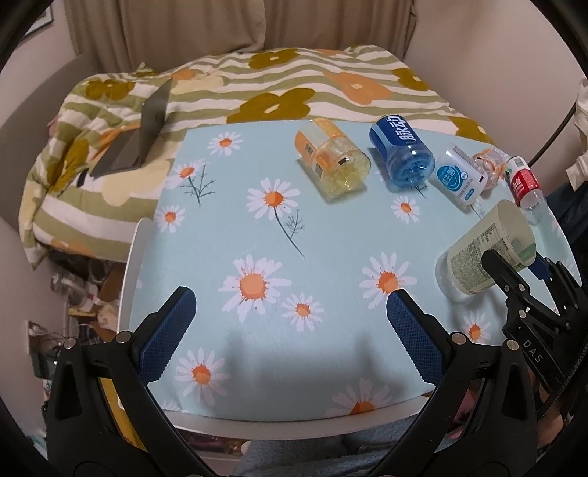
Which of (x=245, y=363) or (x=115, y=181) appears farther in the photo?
(x=115, y=181)

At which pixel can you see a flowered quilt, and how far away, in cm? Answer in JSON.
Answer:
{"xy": [257, 84], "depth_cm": 79.2}

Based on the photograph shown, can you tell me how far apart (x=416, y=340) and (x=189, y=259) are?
0.213 metres

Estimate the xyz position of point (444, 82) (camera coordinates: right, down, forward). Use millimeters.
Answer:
(847, -794, 862)

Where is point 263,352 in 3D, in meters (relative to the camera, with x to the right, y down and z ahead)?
(-0.025, 0.112, 0.173)

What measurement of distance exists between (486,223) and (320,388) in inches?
7.93

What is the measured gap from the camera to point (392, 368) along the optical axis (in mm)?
162

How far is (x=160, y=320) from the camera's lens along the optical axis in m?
0.075

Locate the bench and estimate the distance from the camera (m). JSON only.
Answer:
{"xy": [257, 228], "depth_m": 0.238}

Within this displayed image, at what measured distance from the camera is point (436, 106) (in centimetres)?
69.1

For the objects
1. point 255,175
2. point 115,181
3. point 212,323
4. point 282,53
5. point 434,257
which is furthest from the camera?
point 282,53

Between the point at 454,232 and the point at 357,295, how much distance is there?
161mm

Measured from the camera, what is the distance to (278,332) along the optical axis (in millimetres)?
183

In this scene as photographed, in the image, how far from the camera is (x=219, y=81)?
31.50 inches

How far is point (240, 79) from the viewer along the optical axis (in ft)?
2.714

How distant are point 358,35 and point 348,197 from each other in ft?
5.208

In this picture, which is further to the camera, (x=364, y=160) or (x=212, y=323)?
(x=364, y=160)

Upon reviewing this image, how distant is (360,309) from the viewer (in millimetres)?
194

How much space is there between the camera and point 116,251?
0.549 meters
